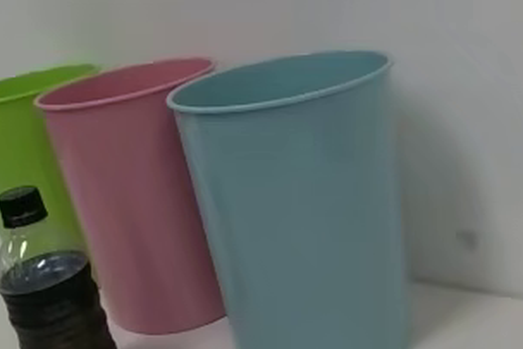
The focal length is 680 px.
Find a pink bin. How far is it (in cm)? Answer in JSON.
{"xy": [141, 189], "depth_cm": 56.7}
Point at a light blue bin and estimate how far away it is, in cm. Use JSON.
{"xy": [301, 212], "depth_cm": 45.1}
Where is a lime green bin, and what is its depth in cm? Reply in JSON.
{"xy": [7, 152], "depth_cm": 65.6}
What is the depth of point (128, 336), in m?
0.638
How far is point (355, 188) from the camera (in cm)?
45.4
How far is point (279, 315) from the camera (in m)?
0.490
